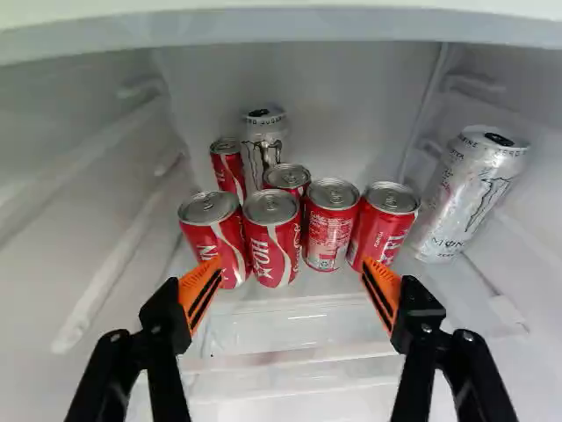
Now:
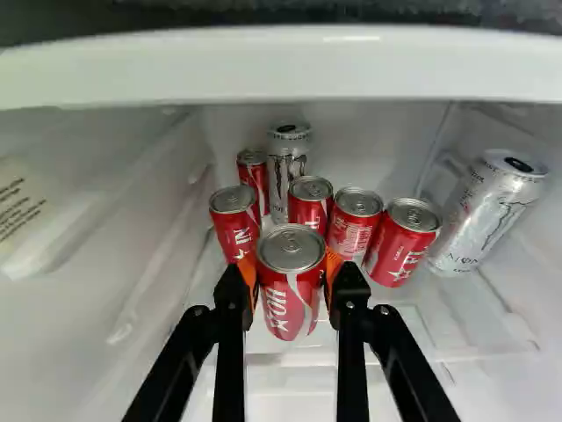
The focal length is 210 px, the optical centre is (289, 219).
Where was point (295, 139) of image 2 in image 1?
[268, 123]
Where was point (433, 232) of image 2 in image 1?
[411, 213]
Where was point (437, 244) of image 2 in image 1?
[419, 229]
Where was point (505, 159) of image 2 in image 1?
[484, 134]
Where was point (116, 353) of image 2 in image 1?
[65, 364]
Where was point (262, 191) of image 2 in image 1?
[239, 182]
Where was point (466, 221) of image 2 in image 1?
[448, 202]
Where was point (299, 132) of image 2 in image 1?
[273, 115]
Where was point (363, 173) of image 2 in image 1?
[344, 162]
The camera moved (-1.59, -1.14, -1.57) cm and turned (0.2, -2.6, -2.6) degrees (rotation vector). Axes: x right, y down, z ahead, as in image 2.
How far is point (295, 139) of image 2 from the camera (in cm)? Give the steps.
Same point in image 1: (268, 123)
Lens distortion: small
Without the rotation = (268, 123) rotated by (-0.2, 2.6, 2.6) degrees = (282, 124)
Parallax in y = 124 - 139 = -15 px
Pixels from centre = 124 - 219 = -95 px
Depth = (focal length * move down - pixels from centre * move ahead) / parallax = (210 * (-1.14) - (-95) * (-1.57)) / (-15) = (-239.4 - 149.15) / (-15) = -388.55 / (-15) = 25.9 cm
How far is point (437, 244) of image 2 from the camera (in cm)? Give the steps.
Same point in image 1: (419, 229)
Lens distortion: small
Without the rotation = (419, 229) rotated by (-0.2, 2.6, 2.6) degrees = (432, 236)
Parallax in y = 236 - 244 = -8 px, too small to triangulate
Depth ≈ 26.1 cm
